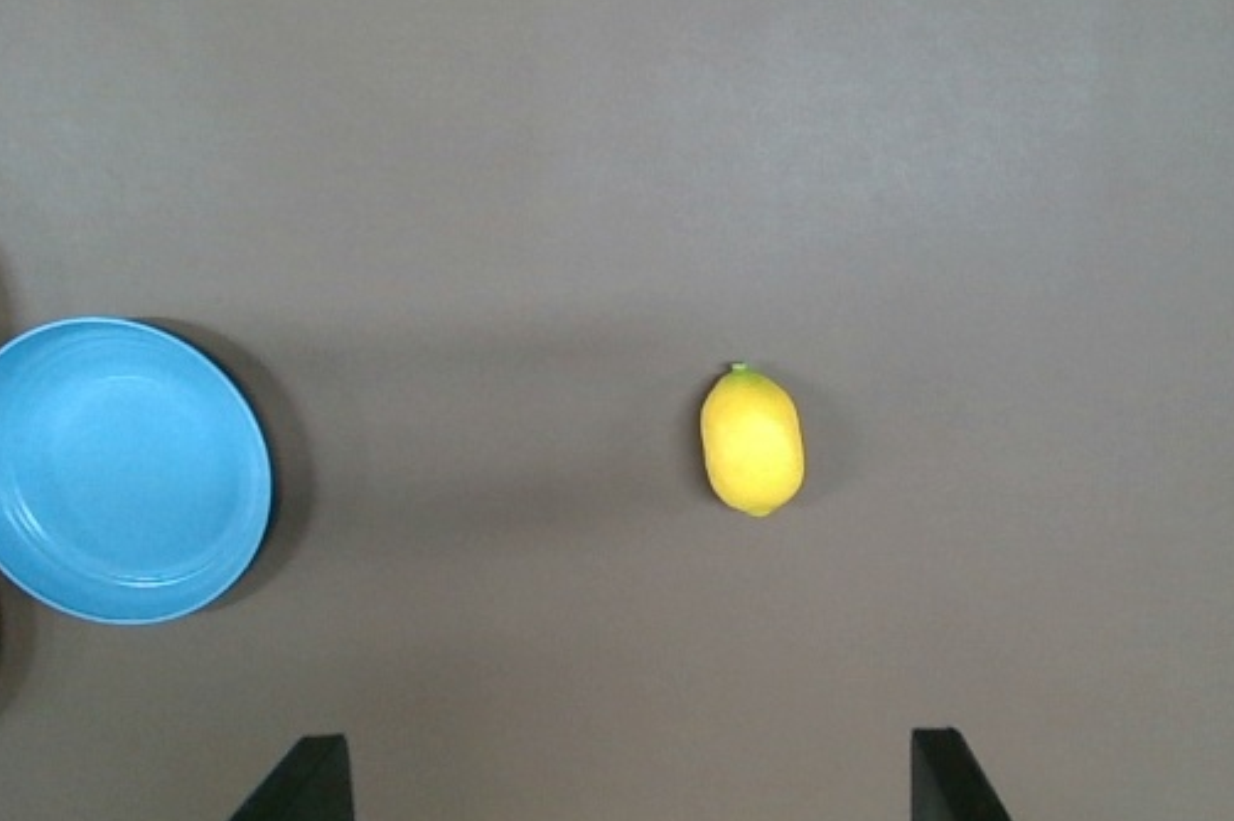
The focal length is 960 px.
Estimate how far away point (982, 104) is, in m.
0.570
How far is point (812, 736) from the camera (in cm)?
64.4
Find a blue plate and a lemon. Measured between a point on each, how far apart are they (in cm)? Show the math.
Blue plate: pixel (109, 453), depth ≈ 59.8 cm
Lemon: pixel (753, 453), depth ≈ 54.5 cm
Gap across the image ≈ 40.4 cm
Depth gap = 59.8 − 54.5 = 5.3 cm
Distance = √(gap across the image² + depth gap²) = √(40.4² + 5.3²) = 40.7 cm
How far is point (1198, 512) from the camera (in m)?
0.615
